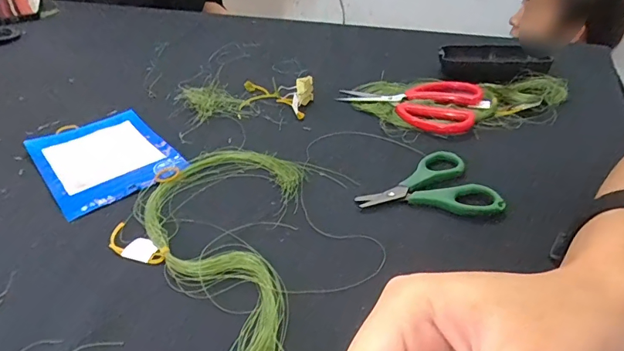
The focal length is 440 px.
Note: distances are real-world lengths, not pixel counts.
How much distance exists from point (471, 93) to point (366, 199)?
19.7cm

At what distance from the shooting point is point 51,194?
0.348 metres

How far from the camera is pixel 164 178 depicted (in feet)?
1.164

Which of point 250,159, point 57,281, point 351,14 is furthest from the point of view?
point 351,14

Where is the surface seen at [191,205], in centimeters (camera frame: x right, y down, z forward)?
(-9.0, 2.2, 33.2)

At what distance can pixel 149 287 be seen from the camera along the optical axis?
0.865 feet

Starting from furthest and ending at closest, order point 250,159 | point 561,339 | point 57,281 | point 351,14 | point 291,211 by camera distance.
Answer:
point 351,14 → point 250,159 → point 291,211 → point 57,281 → point 561,339

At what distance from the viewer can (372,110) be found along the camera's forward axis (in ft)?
1.447

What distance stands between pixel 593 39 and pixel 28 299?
1.103 m

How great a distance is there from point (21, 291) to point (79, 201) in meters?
0.089

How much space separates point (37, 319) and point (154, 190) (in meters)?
0.121

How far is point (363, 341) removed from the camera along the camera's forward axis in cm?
14.7

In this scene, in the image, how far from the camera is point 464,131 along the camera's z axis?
0.392m

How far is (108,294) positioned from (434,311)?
0.198m

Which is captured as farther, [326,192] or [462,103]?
[462,103]

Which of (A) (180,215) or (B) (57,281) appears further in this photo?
(A) (180,215)

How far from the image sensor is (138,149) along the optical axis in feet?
1.313

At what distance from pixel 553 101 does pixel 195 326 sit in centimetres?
38.0

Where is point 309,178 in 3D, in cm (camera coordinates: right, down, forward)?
(-0.2, 0.3, 35.3)

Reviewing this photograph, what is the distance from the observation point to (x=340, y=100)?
47.0 centimetres

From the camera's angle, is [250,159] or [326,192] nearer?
[326,192]

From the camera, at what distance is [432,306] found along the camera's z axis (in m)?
0.153

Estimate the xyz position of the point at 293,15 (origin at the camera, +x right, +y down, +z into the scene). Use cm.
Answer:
(-6.3, -55.2, 153.0)
